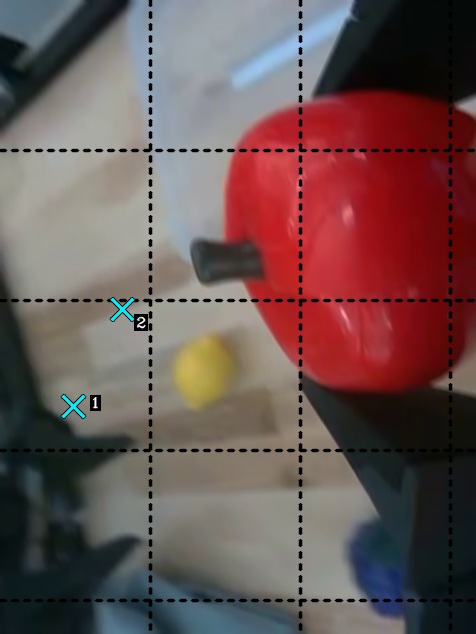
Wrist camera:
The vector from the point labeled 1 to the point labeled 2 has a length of 138 mm.
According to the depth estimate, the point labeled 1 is 460 mm from the camera.
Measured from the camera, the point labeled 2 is 397 mm away.
